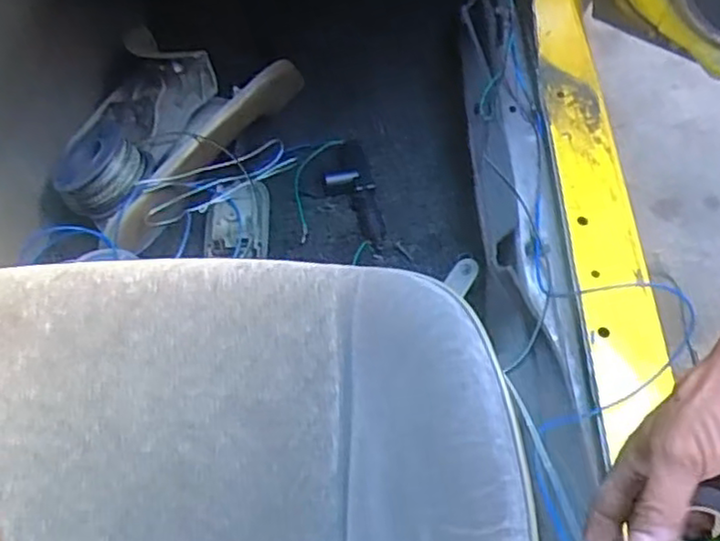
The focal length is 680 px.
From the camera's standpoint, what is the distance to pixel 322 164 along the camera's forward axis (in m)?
0.85

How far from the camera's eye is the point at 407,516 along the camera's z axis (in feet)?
1.24

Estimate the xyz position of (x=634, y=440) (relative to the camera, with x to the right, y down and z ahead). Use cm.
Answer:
(16.4, 10.1, 40.4)

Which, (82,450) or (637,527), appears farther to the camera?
(82,450)

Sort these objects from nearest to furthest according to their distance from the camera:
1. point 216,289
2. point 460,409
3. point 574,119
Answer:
point 460,409
point 216,289
point 574,119

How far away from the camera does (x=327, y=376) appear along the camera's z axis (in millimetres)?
440

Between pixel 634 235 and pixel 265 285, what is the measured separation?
391 mm

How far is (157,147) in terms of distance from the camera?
2.633 feet

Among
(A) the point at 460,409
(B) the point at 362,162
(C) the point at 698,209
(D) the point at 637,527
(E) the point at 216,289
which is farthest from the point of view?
(C) the point at 698,209

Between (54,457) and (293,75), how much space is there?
0.56 metres

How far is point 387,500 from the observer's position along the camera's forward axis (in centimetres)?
38.5

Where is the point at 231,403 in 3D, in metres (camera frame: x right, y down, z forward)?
(-0.082, 0.085, 0.434)

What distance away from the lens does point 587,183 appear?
0.69 metres

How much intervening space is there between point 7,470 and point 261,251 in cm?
38.4

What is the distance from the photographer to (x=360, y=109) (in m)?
0.91

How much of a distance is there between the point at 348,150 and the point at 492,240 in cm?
25.6

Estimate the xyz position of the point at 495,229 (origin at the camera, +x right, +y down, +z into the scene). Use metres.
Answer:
(0.134, -0.040, 0.668)

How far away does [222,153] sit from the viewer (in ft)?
2.51

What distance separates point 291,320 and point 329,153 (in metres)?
0.43

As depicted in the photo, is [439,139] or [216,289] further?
[439,139]

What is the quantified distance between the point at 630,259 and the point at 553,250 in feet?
0.24

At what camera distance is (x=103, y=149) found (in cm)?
73.3

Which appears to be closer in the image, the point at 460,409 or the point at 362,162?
the point at 460,409
